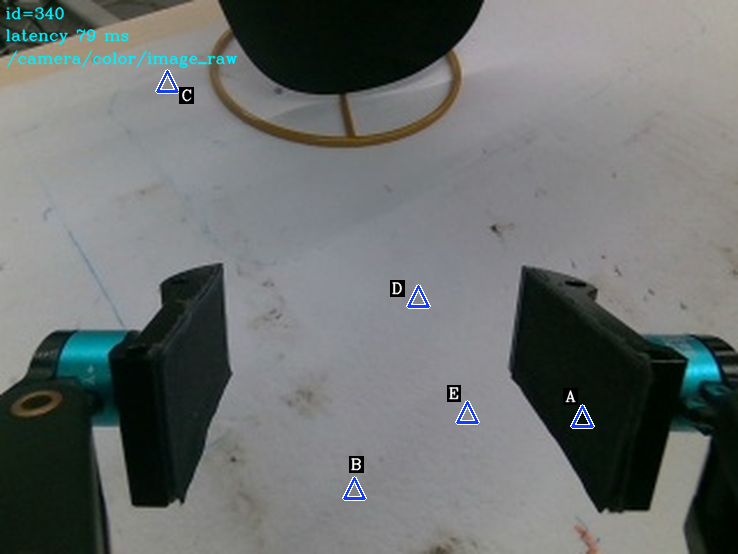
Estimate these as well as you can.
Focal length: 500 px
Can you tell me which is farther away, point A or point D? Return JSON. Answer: {"answer": "point D"}
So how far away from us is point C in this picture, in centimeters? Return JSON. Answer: {"answer_cm": 28.5}
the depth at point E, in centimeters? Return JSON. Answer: {"answer_cm": 18.8}
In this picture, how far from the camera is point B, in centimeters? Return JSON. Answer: {"answer_cm": 16.6}
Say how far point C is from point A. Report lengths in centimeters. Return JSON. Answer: {"answer_cm": 28.8}
